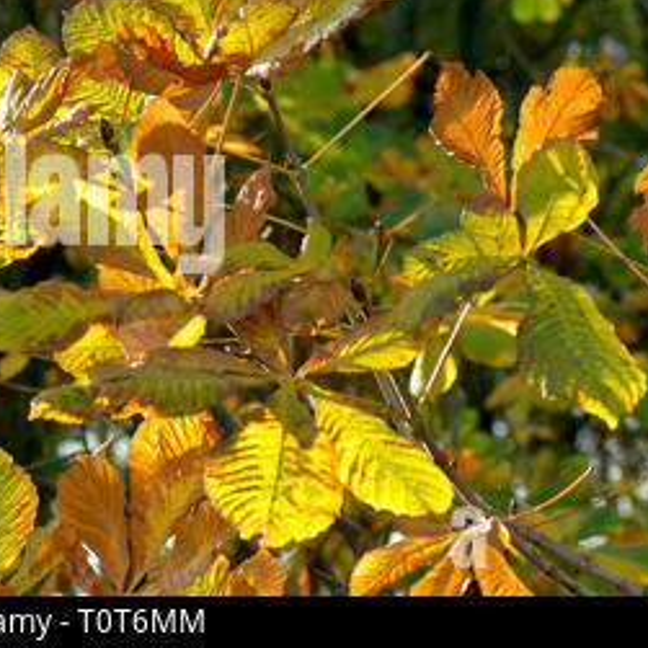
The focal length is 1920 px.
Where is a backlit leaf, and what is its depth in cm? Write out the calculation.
Pixel: (176, 380)
Opposite edges: (94, 383), (259, 375)
Span in the image = √((259 - 94)² + (383 - 375)²) = 165 px
Actual span ≈ 11.2 cm
Distance = focal length × actual span / span in the image = 1920 × 11.2 / 165 = 130.3 cm
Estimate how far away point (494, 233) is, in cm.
138.3
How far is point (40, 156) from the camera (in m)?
1.367
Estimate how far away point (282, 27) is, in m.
1.373
